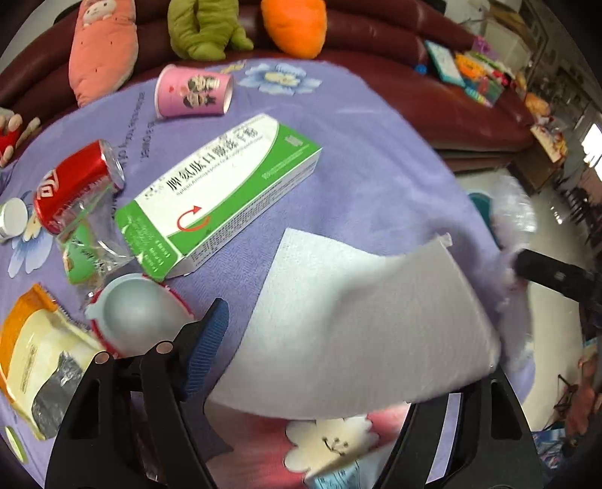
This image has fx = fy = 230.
(1) Which is nearer to us in this shot, pixel 268,382 or pixel 348,228?
Solution: pixel 268,382
(2) hey which is further back, pixel 430,108 or pixel 177,323
Solution: pixel 430,108
(3) What distance separates pixel 486,261 from the camera? Report lengths in cm. Digits only.
Solution: 18.5
(4) Determine whether pixel 231,140 is located at a distance greater than 23cm from the camera. Reply YES or NO.
Solution: NO
(5) Estimate the real-world distance between pixel 348,228 and pixel 124,197. Report lengths in cm. Digits only.
Solution: 20.8
(6) depth from camera for pixel 124,197
Report lengths in cm. Digits only.
Solution: 17.4
(7) Pixel 268,382 from pixel 486,261, distance? Report lengths in cm. Digits only.
Solution: 24.0
